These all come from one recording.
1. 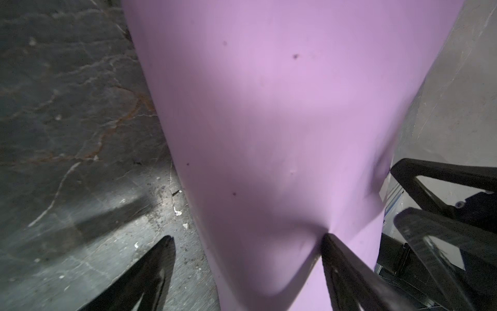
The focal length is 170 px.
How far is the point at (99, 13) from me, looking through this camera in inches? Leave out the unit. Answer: 3.0
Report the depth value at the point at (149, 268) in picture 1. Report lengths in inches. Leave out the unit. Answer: 2.9
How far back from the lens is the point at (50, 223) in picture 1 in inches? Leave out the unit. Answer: 3.3
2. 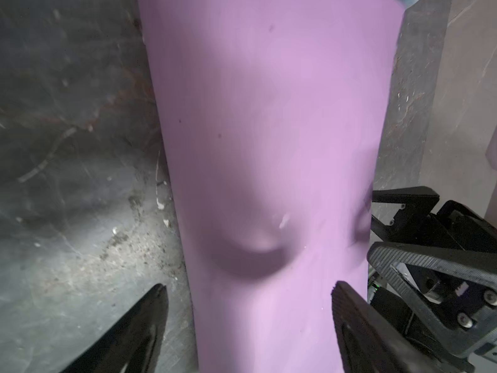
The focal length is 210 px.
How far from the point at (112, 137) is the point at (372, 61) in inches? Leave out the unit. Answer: 5.8
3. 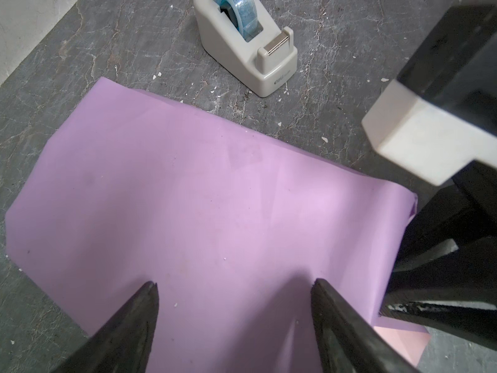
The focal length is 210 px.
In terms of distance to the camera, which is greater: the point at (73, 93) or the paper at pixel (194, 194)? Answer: point at (73, 93)
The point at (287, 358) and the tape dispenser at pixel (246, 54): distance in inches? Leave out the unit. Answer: 8.5
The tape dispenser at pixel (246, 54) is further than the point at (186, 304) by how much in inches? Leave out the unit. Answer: 3.8
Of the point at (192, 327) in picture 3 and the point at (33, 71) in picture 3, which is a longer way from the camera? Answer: point at (33, 71) in picture 3
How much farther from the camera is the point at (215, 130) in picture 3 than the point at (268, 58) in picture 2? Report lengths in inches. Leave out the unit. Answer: 2.1
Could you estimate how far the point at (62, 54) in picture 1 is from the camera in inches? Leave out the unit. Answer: 2.9
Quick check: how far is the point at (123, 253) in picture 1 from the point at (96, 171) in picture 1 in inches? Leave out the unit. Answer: 2.0
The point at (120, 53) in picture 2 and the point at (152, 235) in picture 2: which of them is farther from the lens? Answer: point at (152, 235) in picture 2
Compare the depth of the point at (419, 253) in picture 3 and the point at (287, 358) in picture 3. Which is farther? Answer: point at (419, 253) in picture 3
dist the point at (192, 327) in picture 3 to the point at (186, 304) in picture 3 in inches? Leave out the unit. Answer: 0.4
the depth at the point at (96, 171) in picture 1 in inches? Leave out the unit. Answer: 3.5
